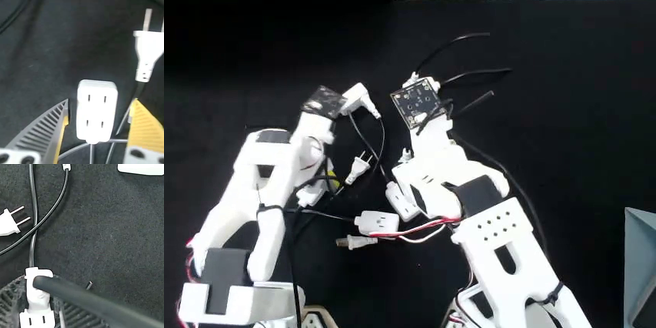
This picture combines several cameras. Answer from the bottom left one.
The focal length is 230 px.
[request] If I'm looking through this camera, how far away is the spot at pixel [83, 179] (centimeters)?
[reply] 24.0 cm.
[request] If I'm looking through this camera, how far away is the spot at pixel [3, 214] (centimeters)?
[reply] 21.2 cm.
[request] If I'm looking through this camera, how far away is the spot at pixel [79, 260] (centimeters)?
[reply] 22.4 cm.
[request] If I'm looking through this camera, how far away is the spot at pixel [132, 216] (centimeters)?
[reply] 23.9 cm.
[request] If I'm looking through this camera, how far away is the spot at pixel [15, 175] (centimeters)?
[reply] 23.1 cm.
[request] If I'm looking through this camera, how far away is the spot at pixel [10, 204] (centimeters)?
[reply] 22.5 cm.
